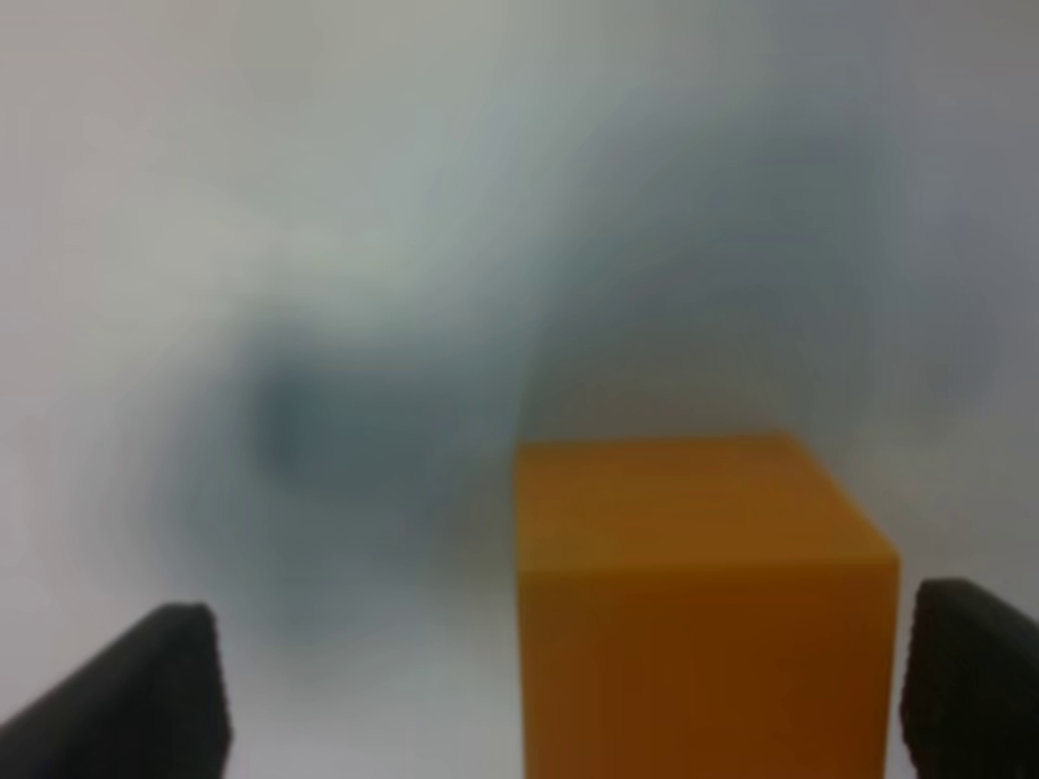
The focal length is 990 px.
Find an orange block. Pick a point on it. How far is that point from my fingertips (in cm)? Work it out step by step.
Where the fingertips would meet: at (543, 636), depth ≈ 12.0 cm
Orange block: at (708, 593), depth ≈ 10.9 cm
Forward = object depth - fingertip depth = 10.9 - 12.0 = -1.1 cm
Right of the fingertips ≈ 1.8 cm
Down from the fingertips ≈ -0.8 cm
Total distance = sqrt(forward^2 + right^2 + down^2) = sqrt((-1.1)^2 + 1.8^2 + (-0.8)^2) = 2.3 cm
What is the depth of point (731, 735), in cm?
11.3
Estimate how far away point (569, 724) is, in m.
0.112
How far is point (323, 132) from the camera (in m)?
0.136
